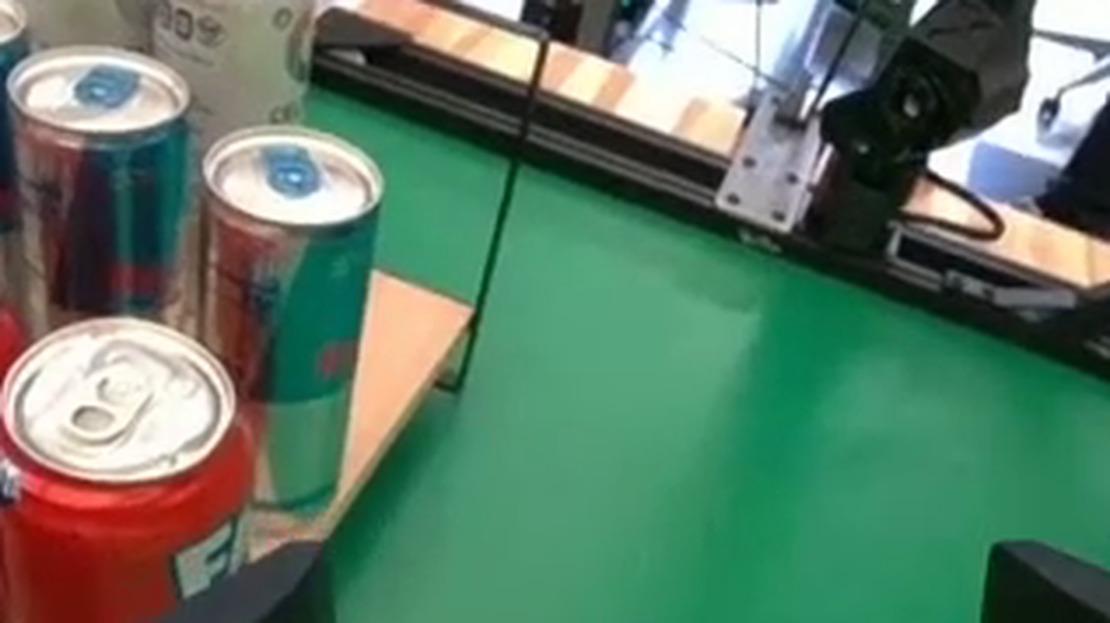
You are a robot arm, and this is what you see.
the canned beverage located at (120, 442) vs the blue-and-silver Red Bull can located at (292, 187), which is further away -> The blue-and-silver Red Bull can, I'd say.
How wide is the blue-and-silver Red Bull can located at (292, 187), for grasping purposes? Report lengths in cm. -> Probably around 5.0 cm.
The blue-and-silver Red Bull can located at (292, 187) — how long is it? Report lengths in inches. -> Maybe 5.2 in.
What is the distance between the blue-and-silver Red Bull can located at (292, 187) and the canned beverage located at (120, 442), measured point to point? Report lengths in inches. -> Estimated: 4.2 in.
